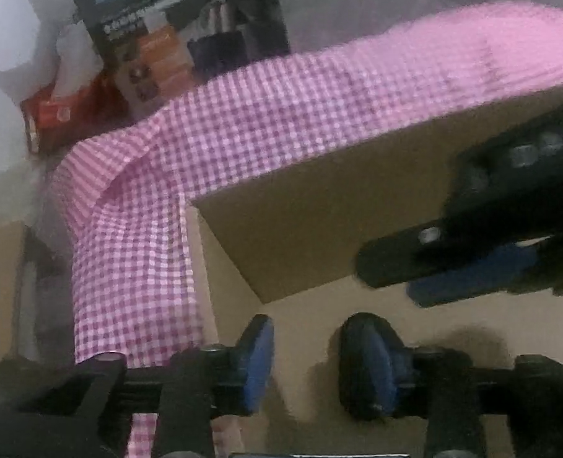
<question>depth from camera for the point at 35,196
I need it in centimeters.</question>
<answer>It's roughly 112.5 centimeters from the lens.</answer>
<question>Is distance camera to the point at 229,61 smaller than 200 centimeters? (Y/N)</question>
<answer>Y</answer>
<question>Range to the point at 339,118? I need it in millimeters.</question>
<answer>It's roughly 384 millimeters from the lens.</answer>
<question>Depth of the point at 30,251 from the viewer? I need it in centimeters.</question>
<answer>85.6 centimeters.</answer>
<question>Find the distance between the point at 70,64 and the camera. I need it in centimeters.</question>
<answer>Maybe 121.1 centimeters.</answer>
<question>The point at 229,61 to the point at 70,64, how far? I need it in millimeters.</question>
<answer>Roughly 514 millimeters in a straight line.</answer>
